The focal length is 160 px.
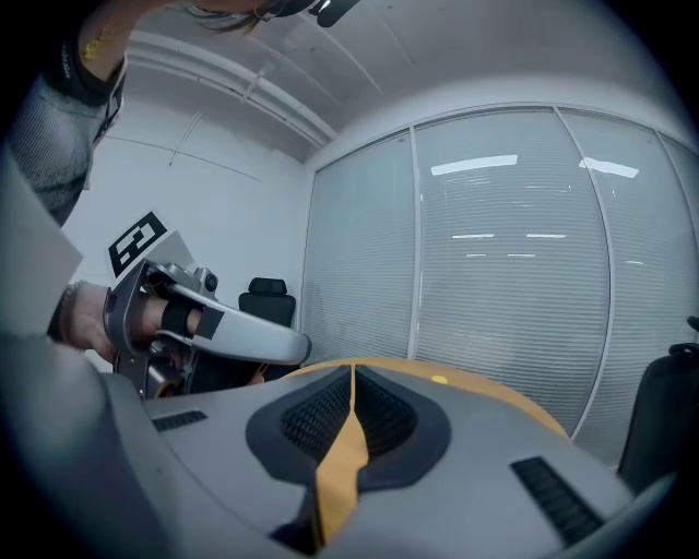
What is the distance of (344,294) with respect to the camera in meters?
1.274

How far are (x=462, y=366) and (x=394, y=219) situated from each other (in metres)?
0.979

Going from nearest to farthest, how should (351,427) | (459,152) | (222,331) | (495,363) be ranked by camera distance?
(222,331), (351,427), (495,363), (459,152)

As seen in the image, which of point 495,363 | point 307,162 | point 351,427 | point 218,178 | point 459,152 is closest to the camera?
point 351,427

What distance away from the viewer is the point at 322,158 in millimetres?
1566

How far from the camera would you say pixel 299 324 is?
1605mm

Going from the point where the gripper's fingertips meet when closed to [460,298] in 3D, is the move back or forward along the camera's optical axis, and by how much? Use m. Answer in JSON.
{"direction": "forward", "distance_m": 0.679}

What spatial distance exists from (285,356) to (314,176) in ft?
6.564

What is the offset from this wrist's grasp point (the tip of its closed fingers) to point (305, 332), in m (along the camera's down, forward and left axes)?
(0.420, 1.443, 0.448)

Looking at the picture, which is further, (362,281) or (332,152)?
(332,152)

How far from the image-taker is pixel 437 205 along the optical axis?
0.871 metres

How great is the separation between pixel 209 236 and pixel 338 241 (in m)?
1.152

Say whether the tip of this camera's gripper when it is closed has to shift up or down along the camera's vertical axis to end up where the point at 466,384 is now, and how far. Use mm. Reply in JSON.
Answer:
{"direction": "down", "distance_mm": 382}

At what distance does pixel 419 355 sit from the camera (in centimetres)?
89.4

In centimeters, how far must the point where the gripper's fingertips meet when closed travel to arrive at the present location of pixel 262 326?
5.8

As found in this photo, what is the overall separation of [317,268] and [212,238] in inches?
39.23

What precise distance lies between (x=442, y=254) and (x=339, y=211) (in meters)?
0.935

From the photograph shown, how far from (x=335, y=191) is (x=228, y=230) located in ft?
3.472

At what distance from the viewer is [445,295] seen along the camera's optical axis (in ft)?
2.747

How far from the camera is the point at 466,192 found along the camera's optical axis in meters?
0.762

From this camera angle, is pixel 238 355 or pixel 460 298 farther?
pixel 460 298

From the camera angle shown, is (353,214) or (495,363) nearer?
(495,363)

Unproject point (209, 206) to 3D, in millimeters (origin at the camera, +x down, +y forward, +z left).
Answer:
(-690, 1112, 1266)

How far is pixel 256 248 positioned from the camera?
1465 millimetres

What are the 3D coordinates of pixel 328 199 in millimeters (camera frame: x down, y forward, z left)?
(-815, 1461, 224)

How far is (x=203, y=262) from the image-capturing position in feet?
3.708

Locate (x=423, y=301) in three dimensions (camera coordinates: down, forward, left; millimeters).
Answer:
(102, 910, -417)
